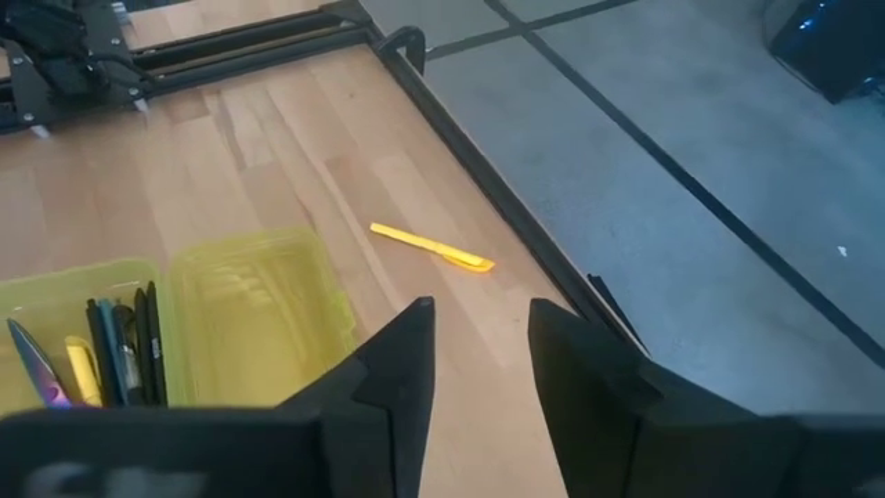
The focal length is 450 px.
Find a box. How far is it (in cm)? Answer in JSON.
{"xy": [255, 298], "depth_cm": 43.7}
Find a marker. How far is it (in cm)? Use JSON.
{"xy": [433, 246], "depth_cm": 48.0}
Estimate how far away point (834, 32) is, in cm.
218.3
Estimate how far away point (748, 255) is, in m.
1.665
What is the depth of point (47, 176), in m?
0.487
